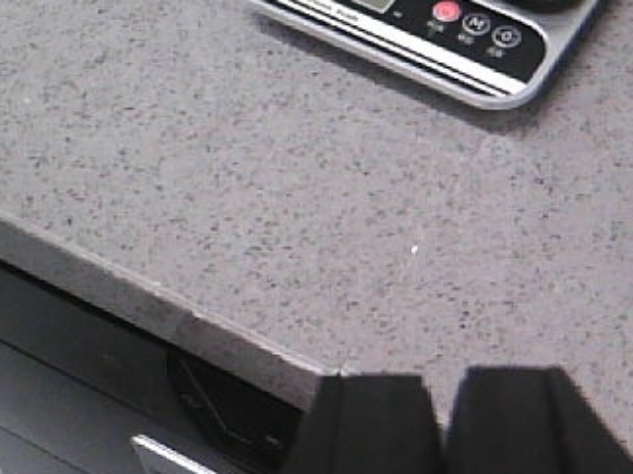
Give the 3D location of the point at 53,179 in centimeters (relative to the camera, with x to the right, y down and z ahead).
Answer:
(-10.2, -2.3, 39.2)

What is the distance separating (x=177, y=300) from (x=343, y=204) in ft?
0.240

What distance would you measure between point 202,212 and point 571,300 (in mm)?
144

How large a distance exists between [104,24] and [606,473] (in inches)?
15.39

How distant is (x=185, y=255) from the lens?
1.211ft

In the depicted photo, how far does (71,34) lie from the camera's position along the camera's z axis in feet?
1.439

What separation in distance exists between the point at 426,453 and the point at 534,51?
32.3cm

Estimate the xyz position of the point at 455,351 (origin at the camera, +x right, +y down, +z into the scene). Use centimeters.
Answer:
(4.9, 4.1, 34.1)

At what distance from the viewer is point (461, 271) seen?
1.180 ft

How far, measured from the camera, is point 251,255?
0.368 m

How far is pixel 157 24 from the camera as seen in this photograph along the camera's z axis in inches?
17.33

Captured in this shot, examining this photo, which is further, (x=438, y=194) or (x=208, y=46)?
(x=208, y=46)

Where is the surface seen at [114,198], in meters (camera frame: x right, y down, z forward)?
(-0.078, -0.015, 0.386)

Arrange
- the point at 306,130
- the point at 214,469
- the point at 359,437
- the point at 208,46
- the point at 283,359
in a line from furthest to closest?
the point at 214,469 > the point at 208,46 > the point at 306,130 > the point at 283,359 > the point at 359,437

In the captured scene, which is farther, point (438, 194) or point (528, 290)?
point (438, 194)

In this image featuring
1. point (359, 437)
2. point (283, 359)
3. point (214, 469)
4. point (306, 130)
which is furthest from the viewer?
point (214, 469)

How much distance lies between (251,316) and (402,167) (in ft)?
0.289

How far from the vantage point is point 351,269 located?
14.27 inches

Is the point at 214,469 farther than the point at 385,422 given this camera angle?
Yes

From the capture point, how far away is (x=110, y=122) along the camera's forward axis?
40.8cm

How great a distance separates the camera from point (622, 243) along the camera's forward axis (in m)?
0.363

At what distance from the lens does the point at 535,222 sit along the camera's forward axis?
0.370m

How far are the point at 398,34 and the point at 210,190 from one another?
0.337 ft
